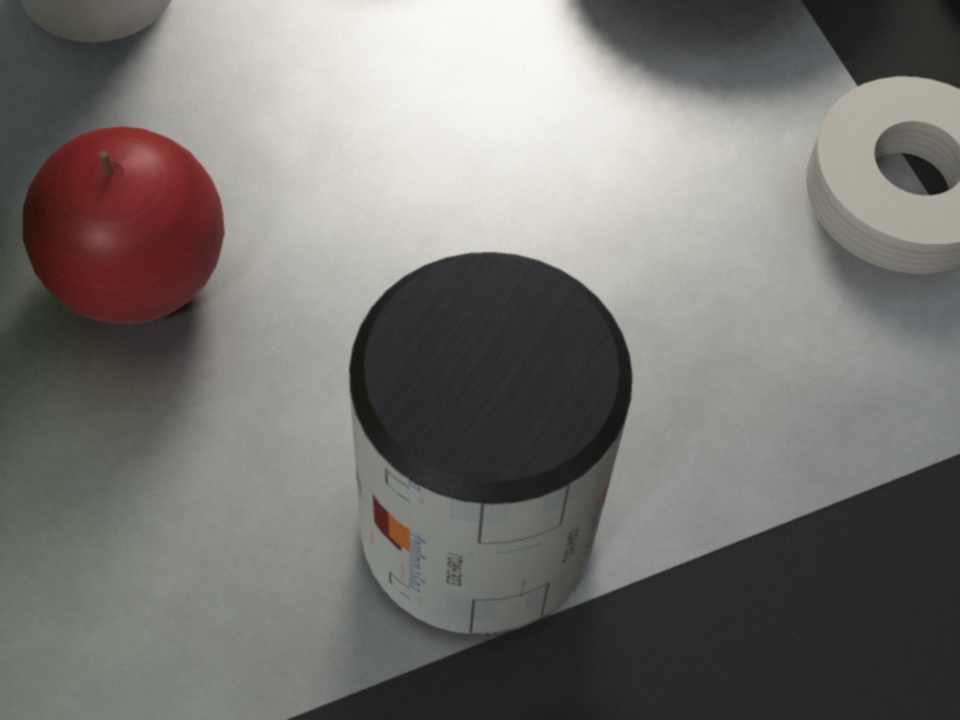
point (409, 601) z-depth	481 millimetres
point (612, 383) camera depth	412 millimetres
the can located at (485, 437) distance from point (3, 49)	294 millimetres
